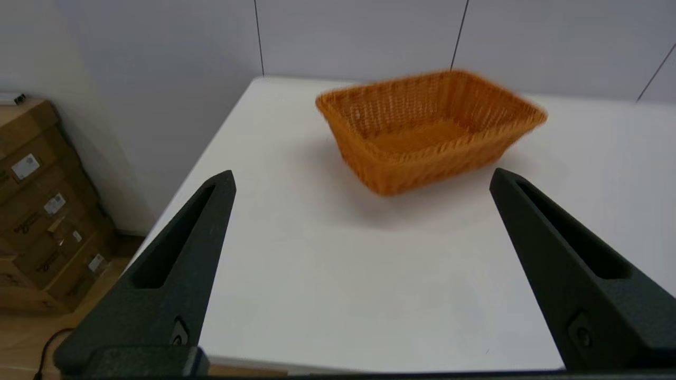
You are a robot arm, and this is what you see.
**Question:** Need the basket's length.
**Answer:** 29 centimetres

**Question:** Depth estimate for the basket, please.
**Answer:** 60 centimetres

